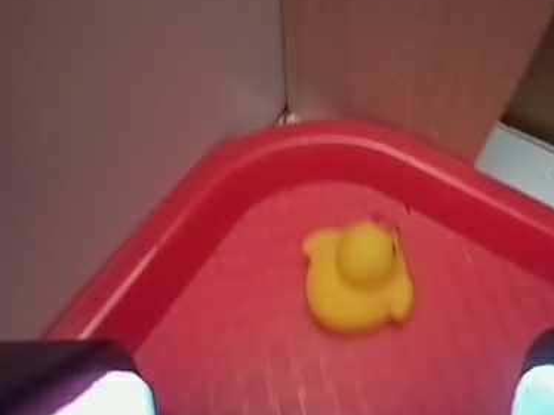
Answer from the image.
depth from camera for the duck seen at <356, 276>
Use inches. About 5.6 in.
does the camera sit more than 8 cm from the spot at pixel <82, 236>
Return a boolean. True
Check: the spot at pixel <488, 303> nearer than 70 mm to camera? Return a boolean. False
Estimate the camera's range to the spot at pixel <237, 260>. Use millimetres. Estimated at 167 mm.
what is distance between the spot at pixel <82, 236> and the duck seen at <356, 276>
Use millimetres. Roughly 79 mm.
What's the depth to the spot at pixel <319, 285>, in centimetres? Its depth is about 14.9 cm.
